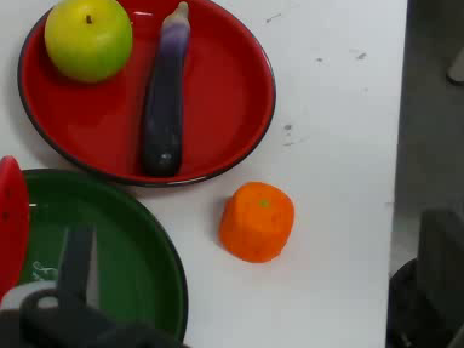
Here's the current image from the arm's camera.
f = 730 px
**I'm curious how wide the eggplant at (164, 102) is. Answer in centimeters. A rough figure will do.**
It measures about 3 centimeters.

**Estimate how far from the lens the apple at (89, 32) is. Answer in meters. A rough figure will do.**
About 0.66 meters.

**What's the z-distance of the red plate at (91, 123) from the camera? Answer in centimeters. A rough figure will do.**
Looks like 69 centimeters.

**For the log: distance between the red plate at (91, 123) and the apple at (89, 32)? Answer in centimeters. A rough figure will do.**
I'd say 8 centimeters.

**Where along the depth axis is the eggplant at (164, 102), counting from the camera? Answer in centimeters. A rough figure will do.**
The camera is 65 centimeters from the eggplant at (164, 102).

